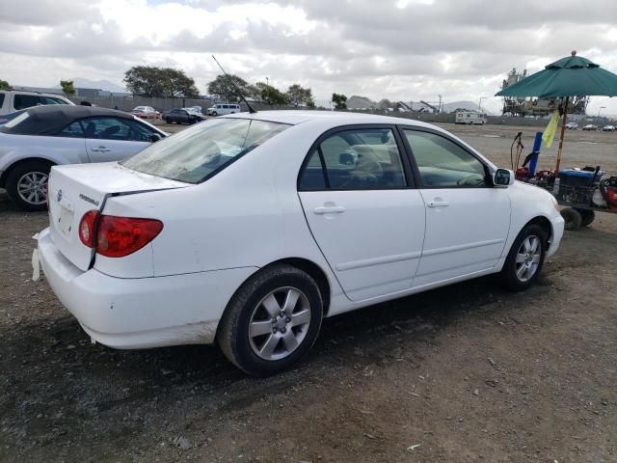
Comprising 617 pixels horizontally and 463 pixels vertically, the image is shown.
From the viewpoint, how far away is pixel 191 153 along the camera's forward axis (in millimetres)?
3273

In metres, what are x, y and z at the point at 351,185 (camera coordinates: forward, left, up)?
(3.34, -0.28, 0.30)

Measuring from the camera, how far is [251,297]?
2836 mm

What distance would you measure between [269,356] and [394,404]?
0.79 metres

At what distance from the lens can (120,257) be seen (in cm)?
251

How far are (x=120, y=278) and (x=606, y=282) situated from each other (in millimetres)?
4931

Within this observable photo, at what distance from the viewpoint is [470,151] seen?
425 cm

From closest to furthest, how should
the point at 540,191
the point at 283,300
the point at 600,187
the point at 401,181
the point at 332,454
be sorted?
the point at 332,454, the point at 283,300, the point at 401,181, the point at 540,191, the point at 600,187

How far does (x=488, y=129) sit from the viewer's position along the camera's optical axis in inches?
2338

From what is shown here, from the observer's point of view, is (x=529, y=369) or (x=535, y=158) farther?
(x=535, y=158)

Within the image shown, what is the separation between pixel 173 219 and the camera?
8.40ft

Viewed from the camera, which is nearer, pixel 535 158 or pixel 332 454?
pixel 332 454

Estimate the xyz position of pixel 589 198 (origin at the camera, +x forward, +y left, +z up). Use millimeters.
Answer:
(7383, -4126, 488)

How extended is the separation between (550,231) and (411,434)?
10.2 ft

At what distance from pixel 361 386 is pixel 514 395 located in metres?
0.94

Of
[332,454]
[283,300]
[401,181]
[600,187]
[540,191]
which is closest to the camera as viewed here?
[332,454]

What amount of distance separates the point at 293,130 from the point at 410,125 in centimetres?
112

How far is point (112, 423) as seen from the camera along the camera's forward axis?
8.64 ft

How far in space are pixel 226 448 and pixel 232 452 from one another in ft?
0.17

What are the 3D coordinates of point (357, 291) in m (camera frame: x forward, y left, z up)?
(3.42, -0.33, -0.41)

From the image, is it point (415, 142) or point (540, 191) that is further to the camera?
point (540, 191)

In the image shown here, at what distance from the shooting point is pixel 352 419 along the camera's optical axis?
277cm

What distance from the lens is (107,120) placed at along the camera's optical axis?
7.44 metres
